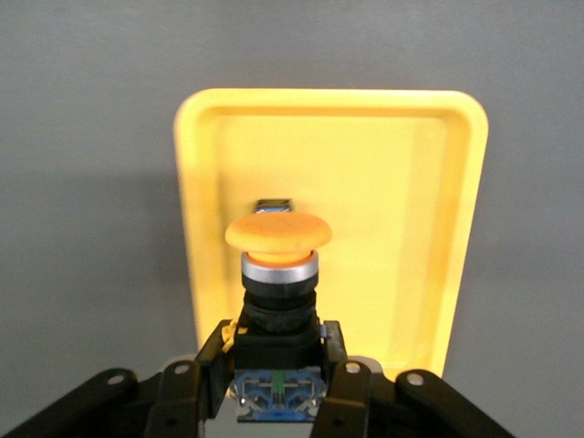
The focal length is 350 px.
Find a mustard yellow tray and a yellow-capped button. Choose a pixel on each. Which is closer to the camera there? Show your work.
Mustard yellow tray: at (381, 163), depth ≈ 33.7 cm
Yellow-capped button: at (276, 239), depth ≈ 13.3 cm
Compare the depths: 13.3 < 33.7
Closer: yellow-capped button
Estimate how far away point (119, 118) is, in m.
0.33
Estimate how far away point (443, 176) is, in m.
0.34
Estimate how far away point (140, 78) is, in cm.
31.8
